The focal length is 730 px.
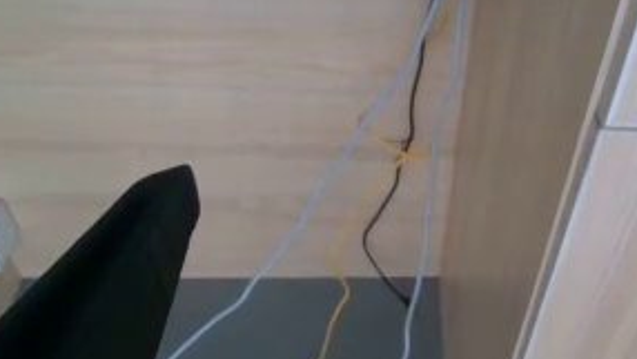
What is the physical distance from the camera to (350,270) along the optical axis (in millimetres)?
1320

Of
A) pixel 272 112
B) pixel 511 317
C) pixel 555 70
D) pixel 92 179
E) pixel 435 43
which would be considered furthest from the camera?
pixel 92 179

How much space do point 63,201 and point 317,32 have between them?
0.54m

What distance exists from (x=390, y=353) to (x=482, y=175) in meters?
0.50

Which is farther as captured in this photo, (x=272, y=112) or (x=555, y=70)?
(x=272, y=112)

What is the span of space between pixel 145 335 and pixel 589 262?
0.47 metres

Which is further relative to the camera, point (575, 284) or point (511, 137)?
point (511, 137)

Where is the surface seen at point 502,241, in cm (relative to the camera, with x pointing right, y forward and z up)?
(18.1, 69.8, -6.2)

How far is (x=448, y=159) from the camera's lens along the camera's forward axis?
3.601 ft

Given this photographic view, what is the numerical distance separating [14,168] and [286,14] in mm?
524

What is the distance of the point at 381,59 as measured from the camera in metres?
0.99

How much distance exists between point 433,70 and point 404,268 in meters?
0.43

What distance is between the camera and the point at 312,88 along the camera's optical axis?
1.04 m

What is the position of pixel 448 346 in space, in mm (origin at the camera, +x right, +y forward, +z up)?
(200, 1086, -256)

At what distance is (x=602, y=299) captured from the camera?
55.1cm

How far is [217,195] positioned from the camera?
3.966ft

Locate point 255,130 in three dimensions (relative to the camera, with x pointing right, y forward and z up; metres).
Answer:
(-0.087, 1.104, 0.069)

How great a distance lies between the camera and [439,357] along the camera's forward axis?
1201mm

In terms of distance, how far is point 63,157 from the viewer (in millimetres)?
1176

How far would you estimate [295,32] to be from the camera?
0.98 metres

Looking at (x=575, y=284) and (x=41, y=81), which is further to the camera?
(x=41, y=81)

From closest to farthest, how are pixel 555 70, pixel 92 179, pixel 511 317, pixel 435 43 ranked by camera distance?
pixel 555 70
pixel 511 317
pixel 435 43
pixel 92 179

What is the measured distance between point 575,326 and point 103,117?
30.43 inches
